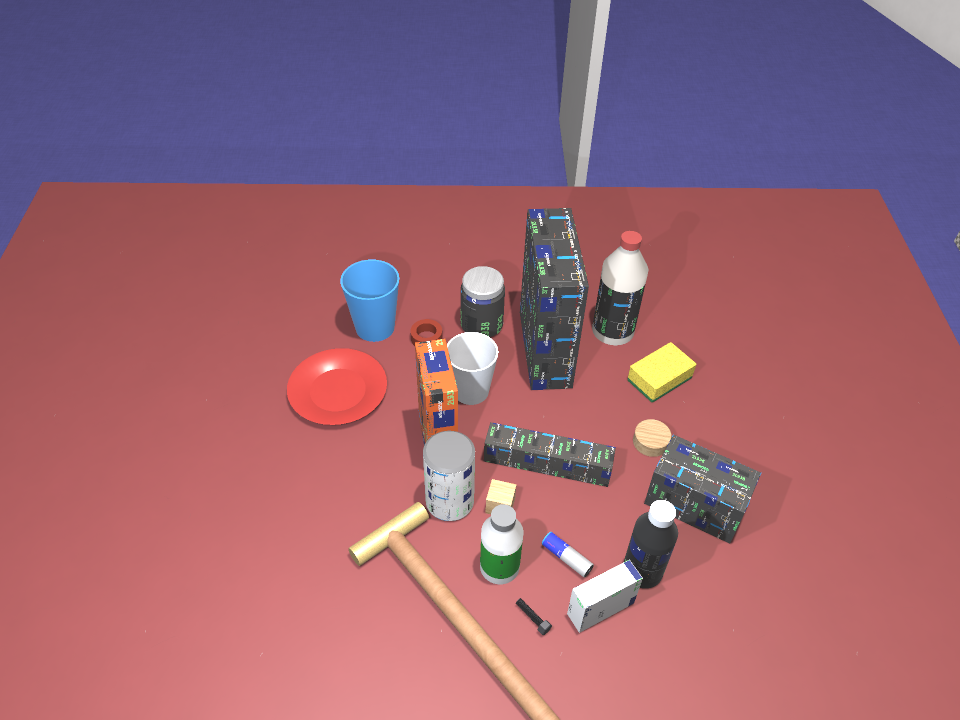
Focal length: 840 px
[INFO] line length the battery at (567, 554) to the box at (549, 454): 14 centimetres
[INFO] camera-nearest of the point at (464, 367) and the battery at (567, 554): The battery at (567, 554)
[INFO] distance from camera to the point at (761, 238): 153 centimetres
